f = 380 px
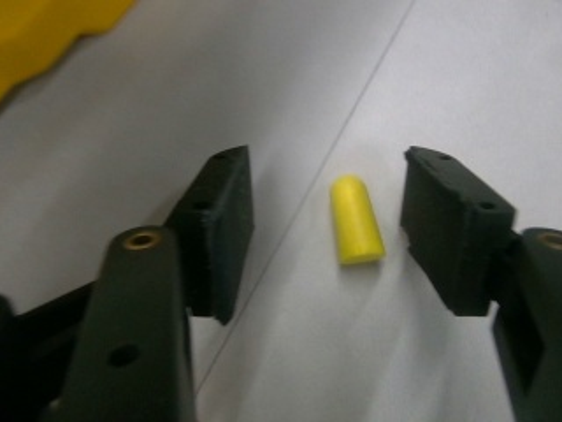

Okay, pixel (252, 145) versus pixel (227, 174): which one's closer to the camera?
pixel (227, 174)
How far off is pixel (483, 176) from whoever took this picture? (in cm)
approximately 11.2 cm
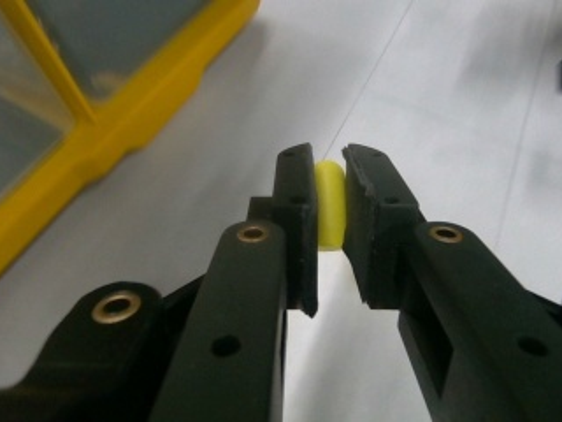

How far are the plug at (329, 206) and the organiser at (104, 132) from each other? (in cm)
approximately 11.9 cm
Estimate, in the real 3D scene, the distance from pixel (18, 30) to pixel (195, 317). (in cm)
approximately 13.0 cm
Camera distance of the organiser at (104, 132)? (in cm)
approximately 17.4 cm
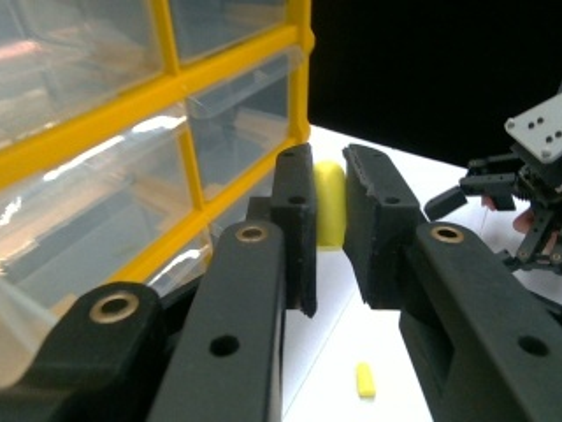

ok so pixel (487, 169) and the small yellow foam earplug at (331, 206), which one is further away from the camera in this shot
pixel (487, 169)
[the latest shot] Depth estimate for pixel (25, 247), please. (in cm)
approximately 17.2 cm
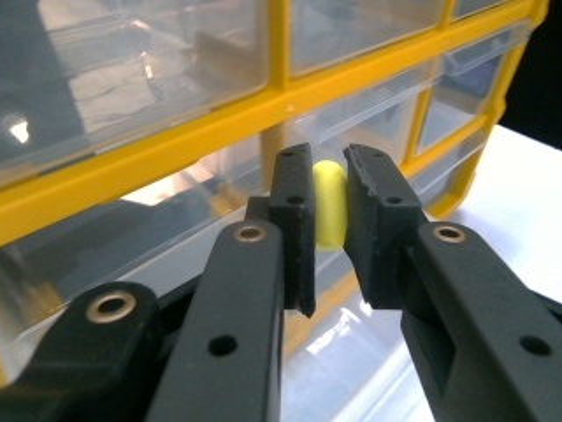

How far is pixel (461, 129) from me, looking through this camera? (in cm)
approximately 31.6 cm
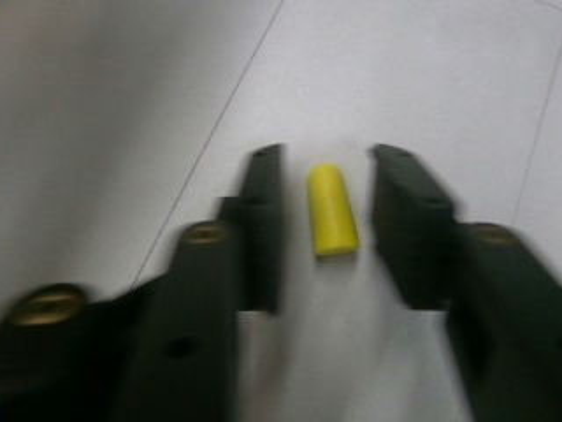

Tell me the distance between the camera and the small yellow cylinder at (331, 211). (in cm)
approximately 9.6 cm
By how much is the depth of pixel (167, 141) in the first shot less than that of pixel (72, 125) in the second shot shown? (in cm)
5.5 cm
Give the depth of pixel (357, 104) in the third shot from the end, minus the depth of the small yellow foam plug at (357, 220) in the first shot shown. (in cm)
102.0 cm
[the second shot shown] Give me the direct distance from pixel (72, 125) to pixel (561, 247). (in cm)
approximately 22.9 cm
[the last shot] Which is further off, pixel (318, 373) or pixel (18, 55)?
pixel (18, 55)
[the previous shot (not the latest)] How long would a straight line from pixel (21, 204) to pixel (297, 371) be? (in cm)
approximately 23.1 cm
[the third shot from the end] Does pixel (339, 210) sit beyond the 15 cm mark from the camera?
no
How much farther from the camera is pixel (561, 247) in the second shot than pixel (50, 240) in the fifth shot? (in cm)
6.4 cm
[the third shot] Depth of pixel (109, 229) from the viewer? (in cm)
approximately 21.2 cm
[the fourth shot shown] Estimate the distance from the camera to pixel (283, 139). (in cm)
approximately 16.9 cm
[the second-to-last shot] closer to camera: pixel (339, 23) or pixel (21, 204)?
pixel (21, 204)
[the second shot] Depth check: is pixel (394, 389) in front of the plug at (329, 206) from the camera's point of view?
no
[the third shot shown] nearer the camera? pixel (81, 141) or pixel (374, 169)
pixel (374, 169)
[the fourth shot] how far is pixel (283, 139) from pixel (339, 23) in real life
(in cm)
approximately 5.6 cm
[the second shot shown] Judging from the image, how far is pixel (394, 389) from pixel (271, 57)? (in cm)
approximately 19.2 cm
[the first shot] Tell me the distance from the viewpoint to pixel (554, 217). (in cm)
approximately 10.8 cm
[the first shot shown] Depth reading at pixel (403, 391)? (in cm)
approximately 9.5 cm
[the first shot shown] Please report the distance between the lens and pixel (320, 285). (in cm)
approximately 10.3 cm
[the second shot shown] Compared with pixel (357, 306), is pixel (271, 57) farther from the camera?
yes
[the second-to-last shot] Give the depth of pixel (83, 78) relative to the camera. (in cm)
approximately 11.0 cm
